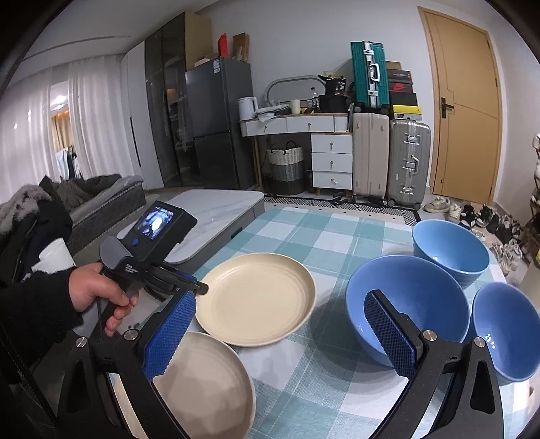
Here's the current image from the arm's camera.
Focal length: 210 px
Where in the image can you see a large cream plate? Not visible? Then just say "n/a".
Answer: (257,301)
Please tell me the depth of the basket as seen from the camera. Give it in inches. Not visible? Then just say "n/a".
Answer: About 69 in
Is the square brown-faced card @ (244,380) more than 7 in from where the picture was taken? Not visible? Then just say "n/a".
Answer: n/a
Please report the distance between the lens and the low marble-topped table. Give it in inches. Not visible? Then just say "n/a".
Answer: About 32 in
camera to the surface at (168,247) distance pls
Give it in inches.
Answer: About 8 in
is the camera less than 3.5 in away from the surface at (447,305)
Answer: No
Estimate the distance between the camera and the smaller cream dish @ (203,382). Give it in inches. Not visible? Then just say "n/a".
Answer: About 8 in
